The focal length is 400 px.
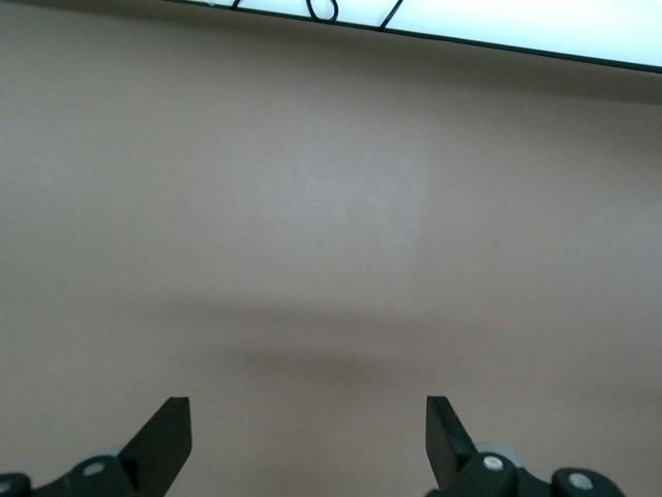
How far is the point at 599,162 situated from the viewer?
600 millimetres

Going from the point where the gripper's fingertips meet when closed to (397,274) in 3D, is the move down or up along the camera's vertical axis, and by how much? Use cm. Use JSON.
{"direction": "up", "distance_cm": 3.0}

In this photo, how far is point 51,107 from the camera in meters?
0.573

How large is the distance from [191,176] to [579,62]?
1.966ft

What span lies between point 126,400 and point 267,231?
32.8 cm

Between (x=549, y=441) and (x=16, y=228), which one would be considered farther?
(x=549, y=441)

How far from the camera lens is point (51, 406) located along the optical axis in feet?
1.934

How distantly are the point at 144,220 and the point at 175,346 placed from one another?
19.1cm

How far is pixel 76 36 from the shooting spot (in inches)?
22.43

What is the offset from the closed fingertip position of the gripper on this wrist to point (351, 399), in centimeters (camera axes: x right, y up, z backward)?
(3.6, -15.8, -43.8)

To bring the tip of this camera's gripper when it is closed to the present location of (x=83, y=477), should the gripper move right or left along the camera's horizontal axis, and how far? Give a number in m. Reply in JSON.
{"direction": "left", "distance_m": 0.053}

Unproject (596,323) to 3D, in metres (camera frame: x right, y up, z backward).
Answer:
(0.402, -0.108, -0.610)

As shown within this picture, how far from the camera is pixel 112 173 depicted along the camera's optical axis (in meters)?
0.579

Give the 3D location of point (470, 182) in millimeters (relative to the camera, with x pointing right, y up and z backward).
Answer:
(202, 104, -595)

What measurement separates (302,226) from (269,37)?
0.277 meters

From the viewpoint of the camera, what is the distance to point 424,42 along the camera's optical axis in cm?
58.5

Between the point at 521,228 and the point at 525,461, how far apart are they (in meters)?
0.360

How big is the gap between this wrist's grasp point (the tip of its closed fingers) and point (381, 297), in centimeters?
44.1

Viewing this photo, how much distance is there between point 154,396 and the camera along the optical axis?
0.594 metres

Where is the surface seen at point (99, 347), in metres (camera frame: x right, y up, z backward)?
(-0.347, -0.140, -0.589)

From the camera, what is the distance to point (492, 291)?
0.603 meters

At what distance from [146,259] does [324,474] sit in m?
0.419

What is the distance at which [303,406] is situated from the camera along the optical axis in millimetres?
601
